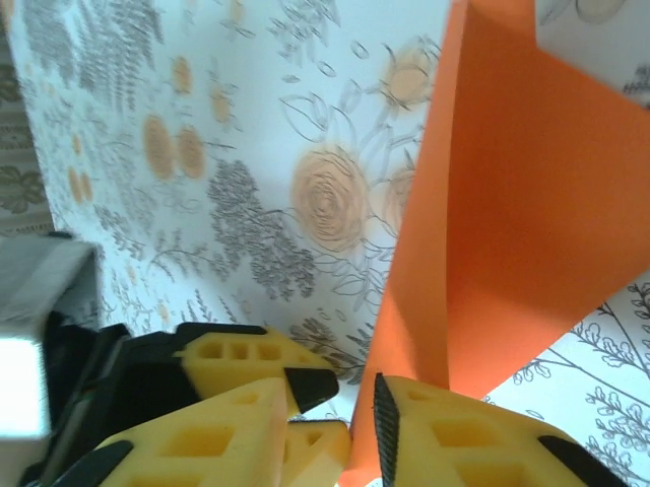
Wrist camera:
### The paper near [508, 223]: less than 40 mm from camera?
no

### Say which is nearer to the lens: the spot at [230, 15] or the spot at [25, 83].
the spot at [230, 15]

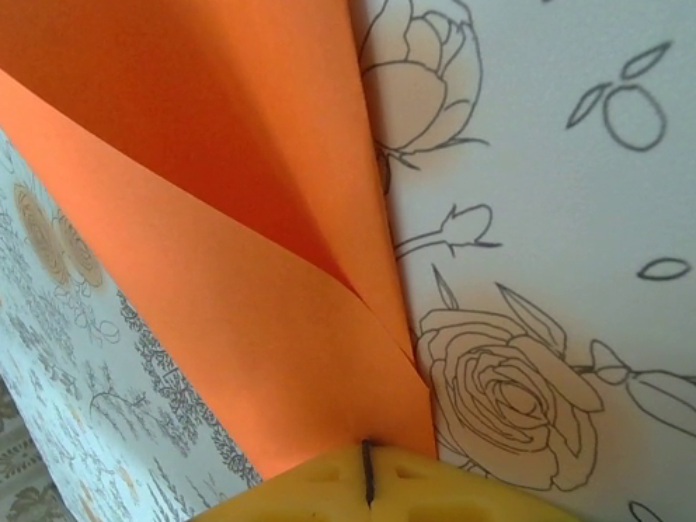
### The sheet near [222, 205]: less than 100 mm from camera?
yes

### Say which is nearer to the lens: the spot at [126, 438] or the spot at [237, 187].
the spot at [237, 187]

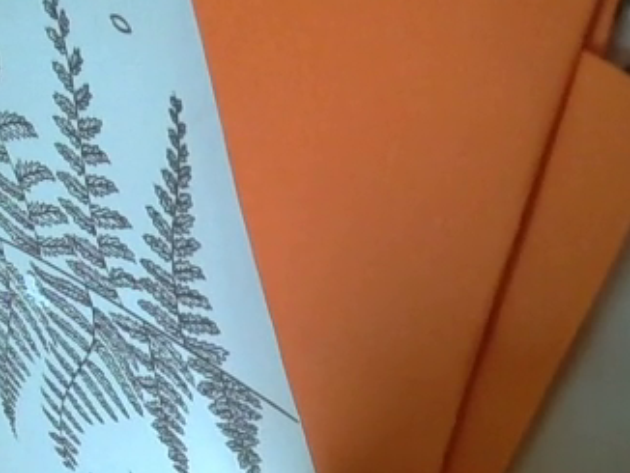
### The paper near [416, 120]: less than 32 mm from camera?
no

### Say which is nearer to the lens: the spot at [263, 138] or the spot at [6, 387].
the spot at [263, 138]

